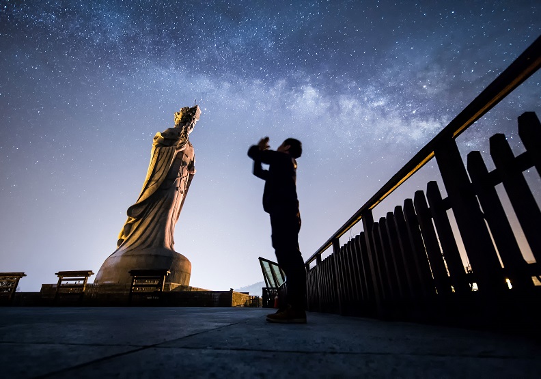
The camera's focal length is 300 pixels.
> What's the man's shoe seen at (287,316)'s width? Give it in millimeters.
123
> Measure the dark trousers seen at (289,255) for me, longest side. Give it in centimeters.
87.1
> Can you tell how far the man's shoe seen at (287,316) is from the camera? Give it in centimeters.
235.1
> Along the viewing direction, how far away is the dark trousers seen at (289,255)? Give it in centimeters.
258.5
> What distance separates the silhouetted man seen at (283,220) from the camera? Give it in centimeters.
263.6
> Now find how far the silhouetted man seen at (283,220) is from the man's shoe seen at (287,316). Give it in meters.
0.779
